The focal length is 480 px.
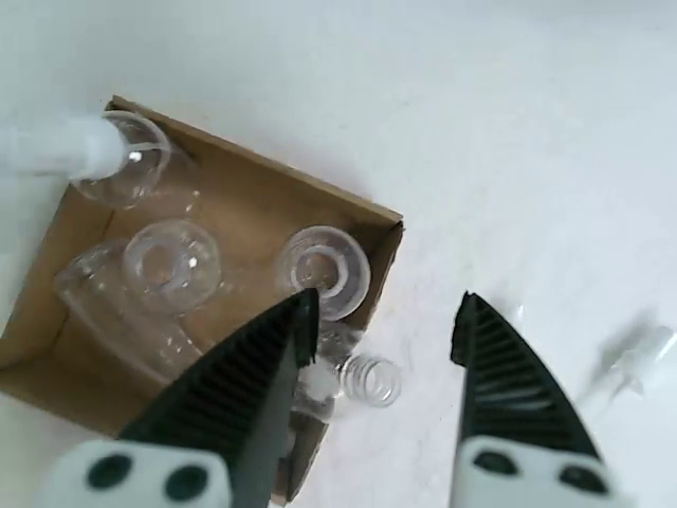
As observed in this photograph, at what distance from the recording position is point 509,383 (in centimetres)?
9.8

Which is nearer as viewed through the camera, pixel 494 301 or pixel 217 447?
pixel 217 447

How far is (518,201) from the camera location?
32.0cm

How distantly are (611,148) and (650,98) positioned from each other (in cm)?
4.8

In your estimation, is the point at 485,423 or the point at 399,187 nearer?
the point at 485,423

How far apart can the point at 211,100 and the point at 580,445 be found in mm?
295

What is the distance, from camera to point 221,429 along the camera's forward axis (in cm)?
8.8

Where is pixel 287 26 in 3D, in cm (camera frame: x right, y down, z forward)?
(-4.1, -15.3, 32.2)

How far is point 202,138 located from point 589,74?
268 mm

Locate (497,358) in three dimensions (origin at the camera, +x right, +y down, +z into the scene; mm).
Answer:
(33, 23, 106)

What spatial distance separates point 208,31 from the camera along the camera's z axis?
318 mm

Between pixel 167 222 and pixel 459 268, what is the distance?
0.607 feet

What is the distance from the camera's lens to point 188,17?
318mm

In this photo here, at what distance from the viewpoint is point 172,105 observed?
0.310 meters

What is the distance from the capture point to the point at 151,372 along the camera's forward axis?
0.928 ft

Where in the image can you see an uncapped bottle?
(169, 256)

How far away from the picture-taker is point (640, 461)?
12.09 inches
